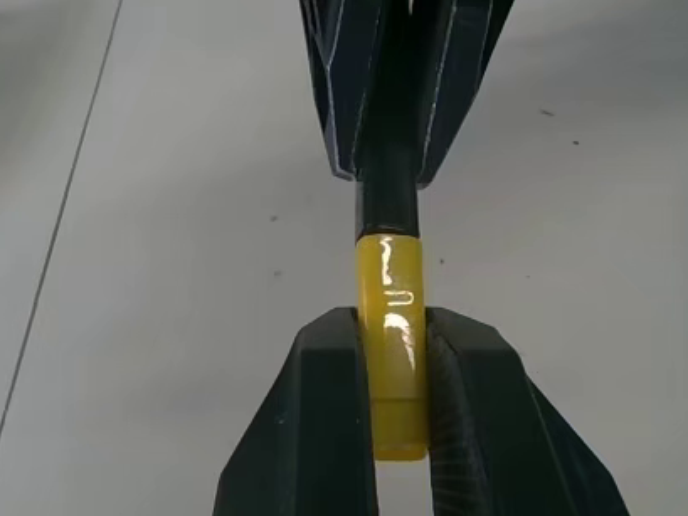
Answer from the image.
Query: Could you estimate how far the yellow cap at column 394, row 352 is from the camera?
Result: Its depth is about 0.096 m.
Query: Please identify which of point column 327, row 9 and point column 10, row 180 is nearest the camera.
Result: Point column 327, row 9 is closer to the camera.
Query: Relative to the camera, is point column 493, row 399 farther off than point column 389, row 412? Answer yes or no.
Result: No
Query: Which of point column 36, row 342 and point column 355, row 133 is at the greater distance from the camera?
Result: The more distant is point column 36, row 342.
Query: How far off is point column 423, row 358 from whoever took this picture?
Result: Somewhere near 0.096 m.
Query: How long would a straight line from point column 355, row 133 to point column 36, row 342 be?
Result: It's about 0.189 m.
